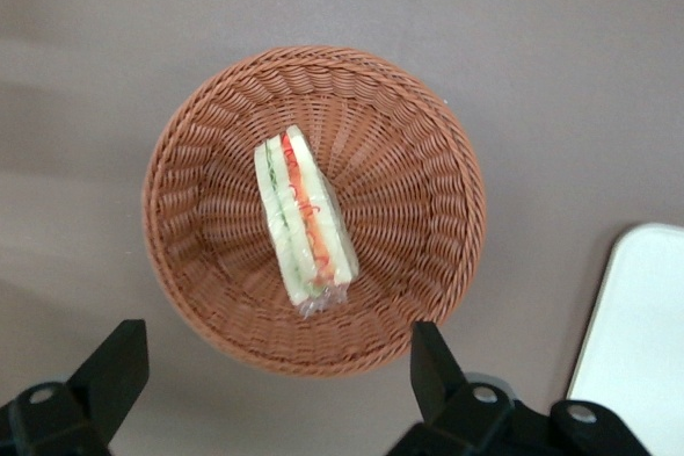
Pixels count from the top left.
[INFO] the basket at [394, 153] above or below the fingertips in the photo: above
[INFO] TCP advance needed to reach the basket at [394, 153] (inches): 10
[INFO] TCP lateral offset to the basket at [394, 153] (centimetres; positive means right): 9
